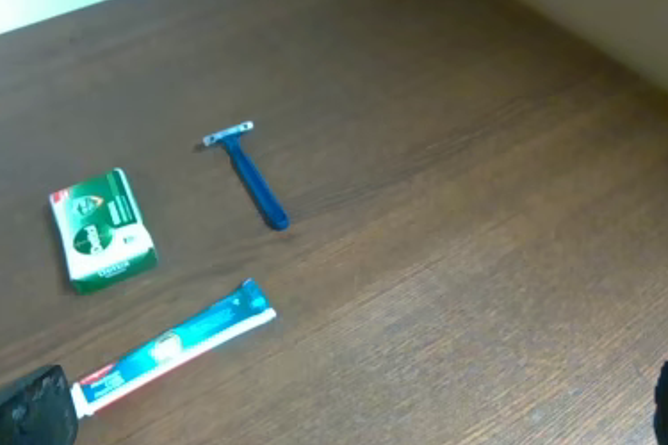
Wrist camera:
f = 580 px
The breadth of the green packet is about 56 mm.
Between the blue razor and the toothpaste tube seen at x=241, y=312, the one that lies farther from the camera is the blue razor.
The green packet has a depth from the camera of 402 mm.
